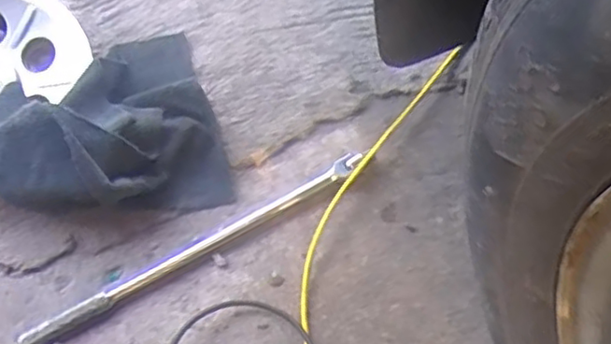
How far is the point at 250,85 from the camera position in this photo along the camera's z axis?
789 millimetres

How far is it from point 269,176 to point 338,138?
0.101 m

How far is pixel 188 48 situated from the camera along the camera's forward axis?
79.2cm

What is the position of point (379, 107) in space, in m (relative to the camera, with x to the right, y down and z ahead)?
(0.094, -0.082, 0.812)

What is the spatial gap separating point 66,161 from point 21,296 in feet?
0.529

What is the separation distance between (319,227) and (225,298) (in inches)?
5.18

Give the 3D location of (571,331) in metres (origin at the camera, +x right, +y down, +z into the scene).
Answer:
(0.171, 0.103, 0.416)

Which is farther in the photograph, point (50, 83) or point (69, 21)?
point (50, 83)

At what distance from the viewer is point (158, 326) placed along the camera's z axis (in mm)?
678

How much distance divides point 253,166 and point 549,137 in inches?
19.23

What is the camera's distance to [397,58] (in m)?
0.536

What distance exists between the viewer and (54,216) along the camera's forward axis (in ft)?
2.318

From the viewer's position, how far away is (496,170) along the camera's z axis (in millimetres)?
379

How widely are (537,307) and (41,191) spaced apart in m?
0.528

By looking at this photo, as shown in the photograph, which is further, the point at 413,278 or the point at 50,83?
the point at 50,83

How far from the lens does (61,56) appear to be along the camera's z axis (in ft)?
2.671

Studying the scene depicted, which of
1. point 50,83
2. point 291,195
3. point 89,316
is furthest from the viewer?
point 50,83

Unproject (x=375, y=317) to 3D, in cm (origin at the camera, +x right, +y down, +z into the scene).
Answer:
(7.5, 15.6, 68.7)

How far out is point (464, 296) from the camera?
0.691 m

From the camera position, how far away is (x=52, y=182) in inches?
27.32

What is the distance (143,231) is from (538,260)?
18.16 inches

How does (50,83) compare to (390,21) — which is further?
(50,83)

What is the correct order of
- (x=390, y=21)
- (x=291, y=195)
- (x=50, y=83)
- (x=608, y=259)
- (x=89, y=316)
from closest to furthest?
(x=608, y=259) < (x=390, y=21) < (x=89, y=316) < (x=291, y=195) < (x=50, y=83)
